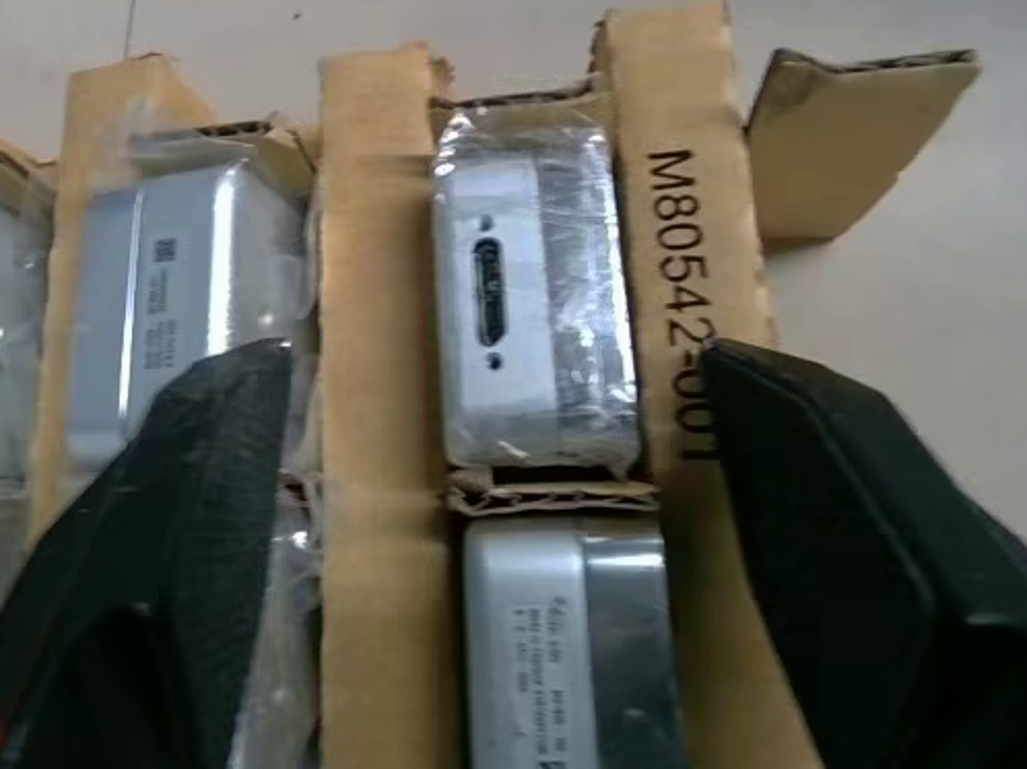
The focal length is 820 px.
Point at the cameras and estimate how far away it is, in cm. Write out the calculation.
Location: (526, 285)
Edges: (435, 296), (622, 284)
Apparent span = √((622 - 435)² + (296 - 284)²) = 187 px
Physical span ≈ 2.3 cm
Distance from the camera = focal length × physical span / apparent span = 820 × 2.3 / 187 = 10.1 cm
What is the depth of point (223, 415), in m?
0.086
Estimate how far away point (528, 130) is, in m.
0.108
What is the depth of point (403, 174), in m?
0.114
